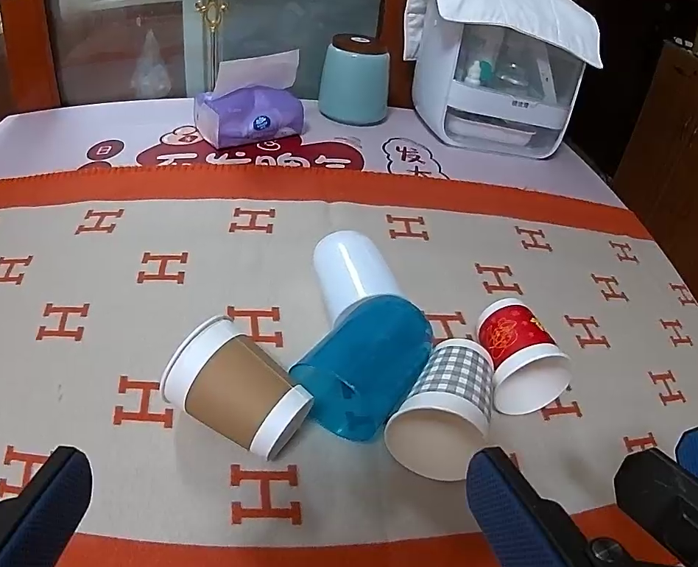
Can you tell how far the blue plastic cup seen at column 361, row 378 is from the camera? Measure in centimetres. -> 28.7 cm
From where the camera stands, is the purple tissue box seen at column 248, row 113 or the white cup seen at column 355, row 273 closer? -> the white cup
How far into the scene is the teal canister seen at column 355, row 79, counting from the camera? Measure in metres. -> 0.659 m
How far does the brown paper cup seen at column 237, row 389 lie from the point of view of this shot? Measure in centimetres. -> 26.8 cm
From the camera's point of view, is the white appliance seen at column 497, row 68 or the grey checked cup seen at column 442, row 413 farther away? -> the white appliance
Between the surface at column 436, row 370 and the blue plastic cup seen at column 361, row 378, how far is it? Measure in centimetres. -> 5.7 cm
